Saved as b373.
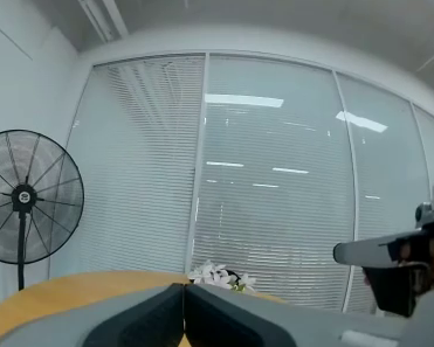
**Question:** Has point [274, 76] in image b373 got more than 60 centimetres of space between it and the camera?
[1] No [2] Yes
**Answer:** 2

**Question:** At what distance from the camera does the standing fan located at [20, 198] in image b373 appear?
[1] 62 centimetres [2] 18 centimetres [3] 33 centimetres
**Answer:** 1

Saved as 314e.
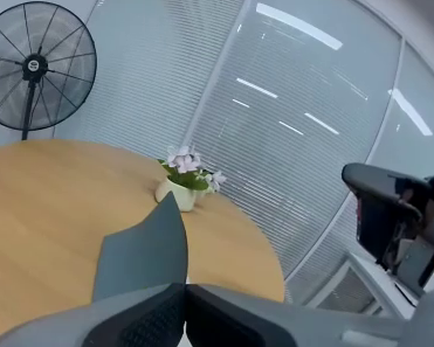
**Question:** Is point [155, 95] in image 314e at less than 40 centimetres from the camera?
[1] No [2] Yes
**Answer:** 1

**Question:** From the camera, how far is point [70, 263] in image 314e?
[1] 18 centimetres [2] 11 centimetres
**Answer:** 1

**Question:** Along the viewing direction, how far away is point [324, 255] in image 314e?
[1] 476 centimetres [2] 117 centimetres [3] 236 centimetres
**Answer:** 2

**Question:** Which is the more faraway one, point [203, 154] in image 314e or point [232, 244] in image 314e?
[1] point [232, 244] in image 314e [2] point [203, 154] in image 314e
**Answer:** 2

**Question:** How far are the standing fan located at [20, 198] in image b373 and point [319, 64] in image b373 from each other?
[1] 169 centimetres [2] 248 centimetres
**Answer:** 2

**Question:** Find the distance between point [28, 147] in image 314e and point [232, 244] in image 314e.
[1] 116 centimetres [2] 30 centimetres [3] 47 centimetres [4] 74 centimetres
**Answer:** 4

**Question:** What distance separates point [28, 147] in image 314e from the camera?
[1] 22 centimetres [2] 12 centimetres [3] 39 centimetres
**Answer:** 3

